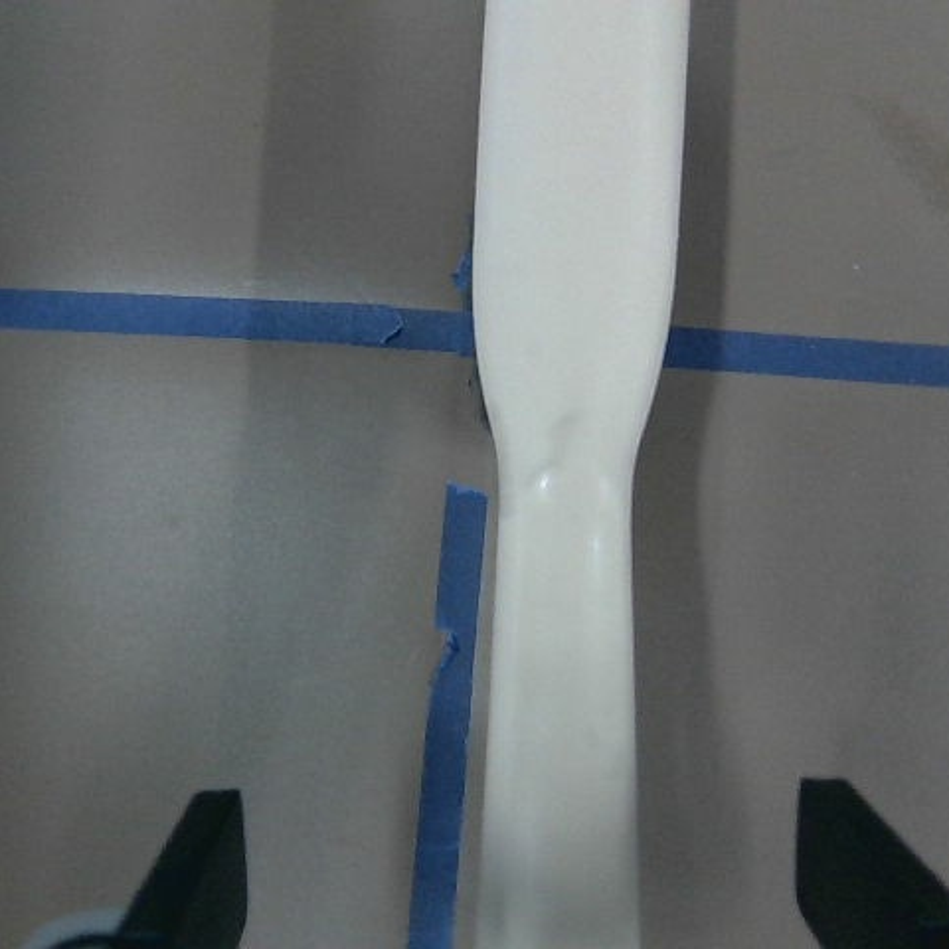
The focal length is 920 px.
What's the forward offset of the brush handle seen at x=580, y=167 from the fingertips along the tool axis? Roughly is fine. 2 cm.
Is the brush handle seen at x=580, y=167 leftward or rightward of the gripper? Right.
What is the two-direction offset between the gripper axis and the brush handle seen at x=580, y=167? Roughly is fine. Right: 1 cm and up: 11 cm.
